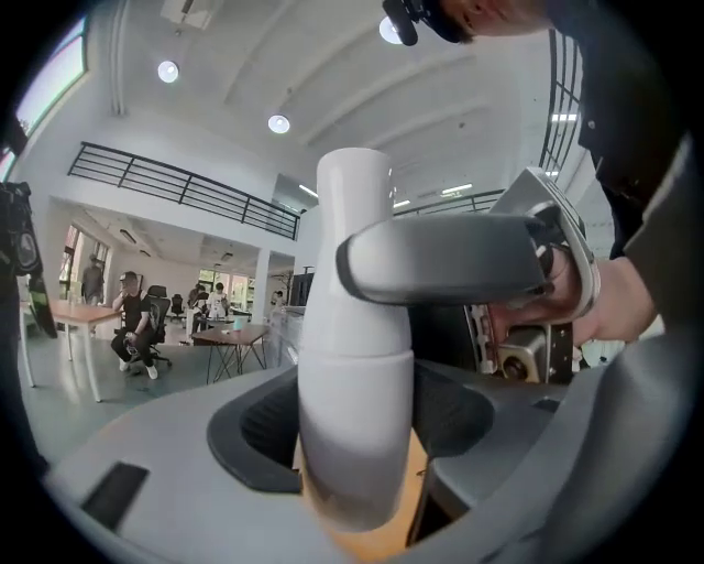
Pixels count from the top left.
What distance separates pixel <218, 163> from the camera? 11.5 ft
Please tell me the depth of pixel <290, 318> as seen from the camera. 5.3 ft
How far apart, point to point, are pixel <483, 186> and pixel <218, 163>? 34.1 ft
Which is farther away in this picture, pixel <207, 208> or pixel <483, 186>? Pixel <483, 186>
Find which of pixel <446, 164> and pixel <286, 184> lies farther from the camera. Pixel <286, 184>
